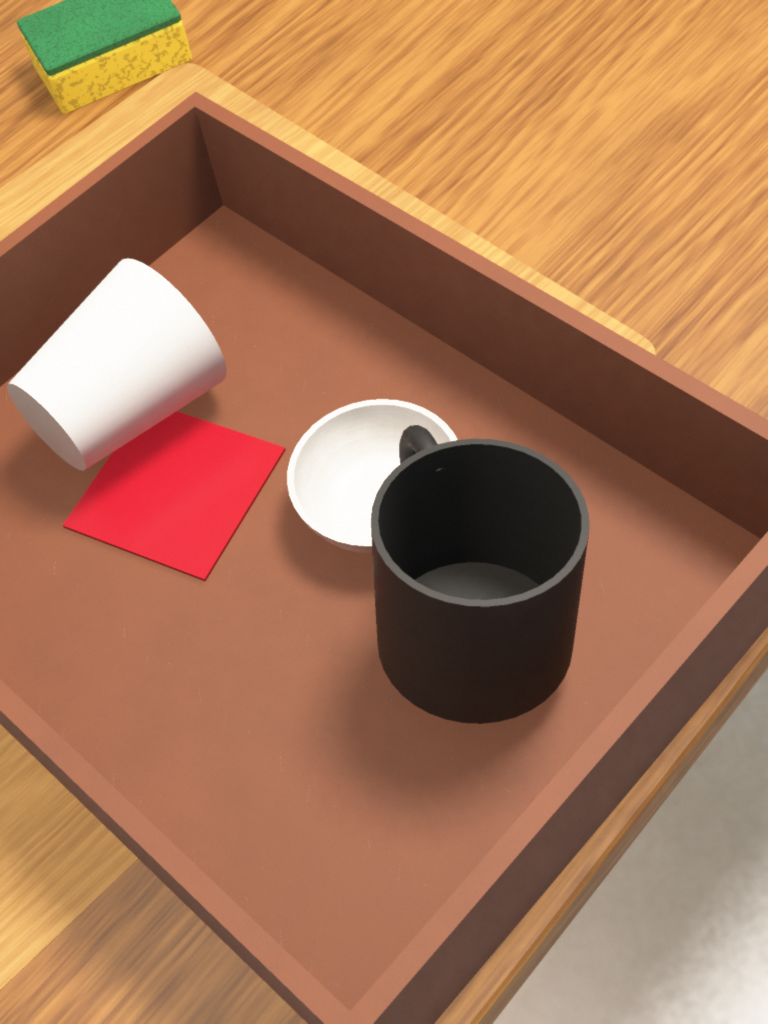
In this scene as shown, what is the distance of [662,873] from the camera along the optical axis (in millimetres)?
1368

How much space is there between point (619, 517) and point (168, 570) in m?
0.216

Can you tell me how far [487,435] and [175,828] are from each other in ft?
0.793

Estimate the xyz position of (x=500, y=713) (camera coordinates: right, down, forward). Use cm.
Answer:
(4.8, 8.3, 55.8)

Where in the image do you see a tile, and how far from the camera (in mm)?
(176, 493), 671 mm

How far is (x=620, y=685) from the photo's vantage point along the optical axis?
59.0 centimetres

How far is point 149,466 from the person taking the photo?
682mm

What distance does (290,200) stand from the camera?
0.719 m

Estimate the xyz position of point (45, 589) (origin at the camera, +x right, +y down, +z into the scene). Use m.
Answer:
(-0.163, 0.037, 0.652)

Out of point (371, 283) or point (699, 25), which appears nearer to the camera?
point (371, 283)

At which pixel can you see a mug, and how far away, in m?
[476,550], 0.605 m

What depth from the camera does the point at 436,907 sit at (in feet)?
1.793

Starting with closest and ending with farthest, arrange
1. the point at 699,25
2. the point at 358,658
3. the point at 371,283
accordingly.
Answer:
the point at 358,658
the point at 371,283
the point at 699,25

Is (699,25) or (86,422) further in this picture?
(699,25)

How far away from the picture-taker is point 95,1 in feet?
2.784

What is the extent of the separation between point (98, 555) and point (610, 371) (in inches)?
10.24

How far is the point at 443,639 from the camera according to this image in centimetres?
52.0

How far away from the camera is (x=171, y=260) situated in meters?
0.763

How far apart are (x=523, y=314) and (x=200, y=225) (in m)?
0.233
